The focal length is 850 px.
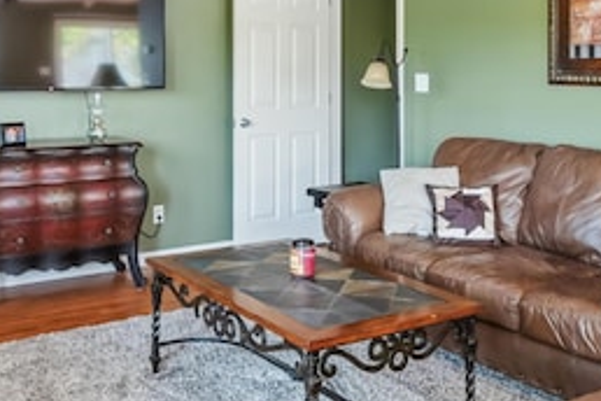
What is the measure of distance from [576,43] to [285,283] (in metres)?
2.20

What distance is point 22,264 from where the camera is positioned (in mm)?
4767

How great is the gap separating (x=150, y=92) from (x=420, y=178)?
2089 millimetres

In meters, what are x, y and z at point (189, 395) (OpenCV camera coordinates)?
(-0.44, 0.77, 3.40)

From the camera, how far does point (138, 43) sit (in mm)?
5418

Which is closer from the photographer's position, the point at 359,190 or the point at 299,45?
the point at 359,190

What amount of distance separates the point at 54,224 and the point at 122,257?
68 centimetres

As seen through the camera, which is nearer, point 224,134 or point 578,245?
point 578,245

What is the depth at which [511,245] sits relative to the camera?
4248 mm

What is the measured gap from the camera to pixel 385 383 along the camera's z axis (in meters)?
3.53

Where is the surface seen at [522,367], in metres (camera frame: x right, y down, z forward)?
(0.90, 0.67, 3.47)

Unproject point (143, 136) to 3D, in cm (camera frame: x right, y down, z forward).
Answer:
(-105, -43, 565)

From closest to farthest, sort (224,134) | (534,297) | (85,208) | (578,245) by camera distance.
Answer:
(534,297)
(578,245)
(85,208)
(224,134)

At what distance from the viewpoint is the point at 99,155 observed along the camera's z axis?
4.98 metres

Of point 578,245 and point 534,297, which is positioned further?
point 578,245

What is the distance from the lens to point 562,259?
396 cm

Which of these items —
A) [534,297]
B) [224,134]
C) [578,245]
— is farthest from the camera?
[224,134]

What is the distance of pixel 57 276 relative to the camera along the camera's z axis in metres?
5.36

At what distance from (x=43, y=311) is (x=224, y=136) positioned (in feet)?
6.26

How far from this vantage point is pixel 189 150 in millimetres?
5840

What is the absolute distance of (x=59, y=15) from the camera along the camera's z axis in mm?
5081

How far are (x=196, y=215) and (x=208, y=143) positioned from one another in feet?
1.67

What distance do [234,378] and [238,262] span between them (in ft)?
1.60
